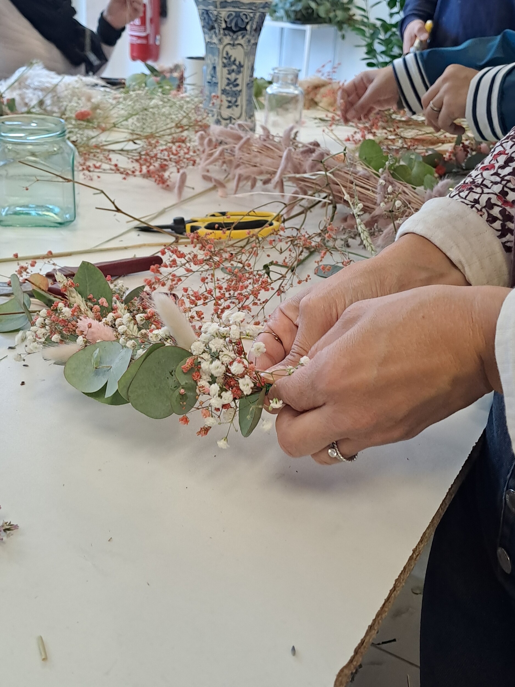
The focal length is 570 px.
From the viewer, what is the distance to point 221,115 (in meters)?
1.35

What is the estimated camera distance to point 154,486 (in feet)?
1.52

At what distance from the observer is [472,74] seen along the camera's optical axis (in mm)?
1089

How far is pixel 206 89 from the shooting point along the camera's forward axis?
1374 mm

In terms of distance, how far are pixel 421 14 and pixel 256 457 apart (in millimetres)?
1886

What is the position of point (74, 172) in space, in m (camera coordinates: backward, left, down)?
(-1.11, 0.36, -0.33)

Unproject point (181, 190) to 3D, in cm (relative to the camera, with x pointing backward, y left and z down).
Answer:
(-111, 15, -30)

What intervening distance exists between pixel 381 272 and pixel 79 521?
382 mm

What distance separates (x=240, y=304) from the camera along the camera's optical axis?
2.31ft

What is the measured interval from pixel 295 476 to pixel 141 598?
16 centimetres

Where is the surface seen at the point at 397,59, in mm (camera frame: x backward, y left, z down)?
(-1249, -308, -623)

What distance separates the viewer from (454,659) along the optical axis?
1.91ft

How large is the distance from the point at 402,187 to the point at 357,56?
3.71 m

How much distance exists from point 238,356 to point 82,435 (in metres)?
0.17

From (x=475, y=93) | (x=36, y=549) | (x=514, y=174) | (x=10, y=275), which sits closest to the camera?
(x=36, y=549)

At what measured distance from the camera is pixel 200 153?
1.21 metres

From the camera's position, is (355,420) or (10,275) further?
(10,275)

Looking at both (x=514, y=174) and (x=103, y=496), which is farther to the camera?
(x=514, y=174)

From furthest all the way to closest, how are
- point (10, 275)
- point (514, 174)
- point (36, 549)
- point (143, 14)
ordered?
point (143, 14) > point (10, 275) > point (514, 174) > point (36, 549)

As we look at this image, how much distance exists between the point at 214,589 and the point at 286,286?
50cm

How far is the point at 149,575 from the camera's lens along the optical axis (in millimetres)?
390

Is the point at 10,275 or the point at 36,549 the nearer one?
the point at 36,549

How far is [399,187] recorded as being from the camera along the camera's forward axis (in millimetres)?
905
